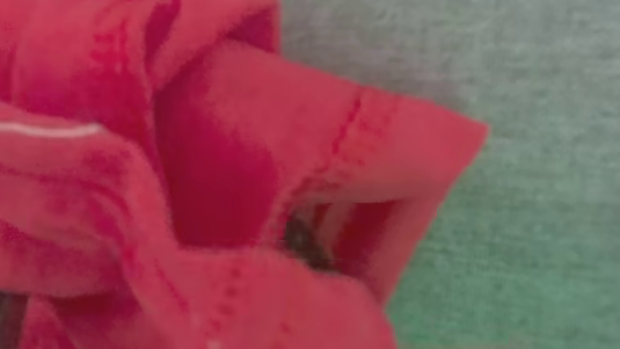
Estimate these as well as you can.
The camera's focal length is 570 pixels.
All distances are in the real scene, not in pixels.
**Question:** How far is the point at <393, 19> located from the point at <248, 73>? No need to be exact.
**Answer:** about 1 in

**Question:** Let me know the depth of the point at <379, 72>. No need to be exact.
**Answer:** about 4 in

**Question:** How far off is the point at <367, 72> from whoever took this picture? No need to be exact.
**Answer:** about 4 in

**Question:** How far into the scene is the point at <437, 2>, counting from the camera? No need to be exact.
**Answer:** about 3 in

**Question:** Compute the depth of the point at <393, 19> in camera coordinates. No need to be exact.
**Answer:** about 3 in

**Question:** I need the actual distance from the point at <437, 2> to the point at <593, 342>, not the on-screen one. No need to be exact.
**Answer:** about 2 in

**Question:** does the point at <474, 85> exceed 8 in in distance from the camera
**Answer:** no

